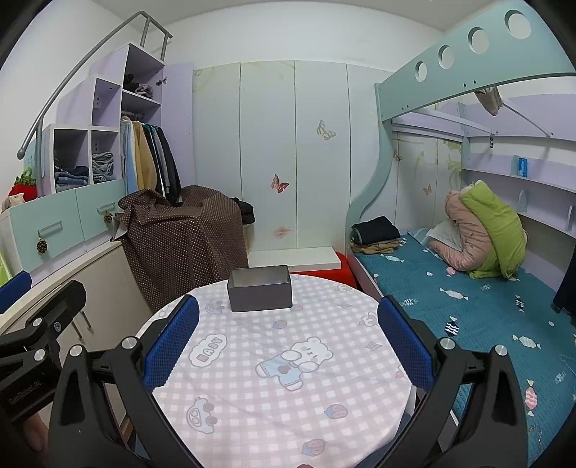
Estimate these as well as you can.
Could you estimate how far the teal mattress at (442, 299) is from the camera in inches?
about 33.1 inches
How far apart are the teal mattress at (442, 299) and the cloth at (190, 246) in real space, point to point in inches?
about 46.1 inches
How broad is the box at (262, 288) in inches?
about 5.5 inches
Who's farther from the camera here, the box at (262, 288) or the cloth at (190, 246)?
the cloth
